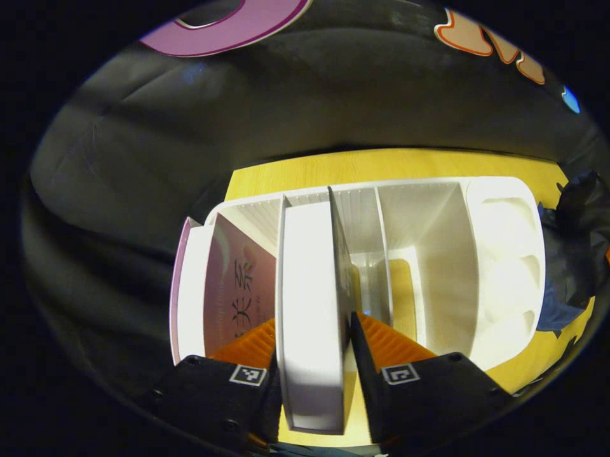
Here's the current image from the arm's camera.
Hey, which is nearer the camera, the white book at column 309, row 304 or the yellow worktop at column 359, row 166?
white book

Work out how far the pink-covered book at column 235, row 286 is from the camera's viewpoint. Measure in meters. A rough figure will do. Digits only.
0.13

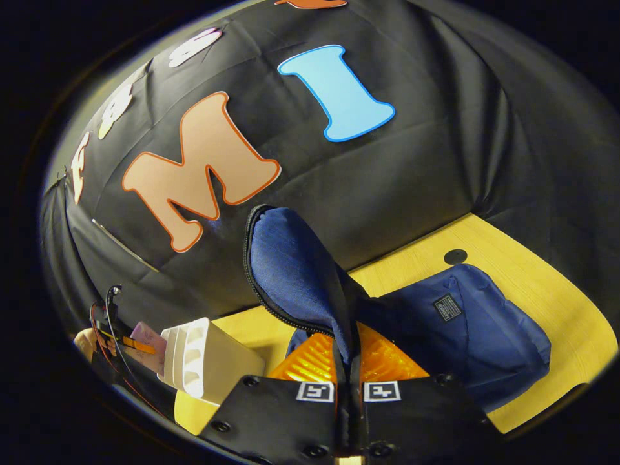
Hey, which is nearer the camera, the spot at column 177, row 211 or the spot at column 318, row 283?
spot at column 318, row 283

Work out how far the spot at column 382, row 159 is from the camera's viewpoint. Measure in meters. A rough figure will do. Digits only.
0.38

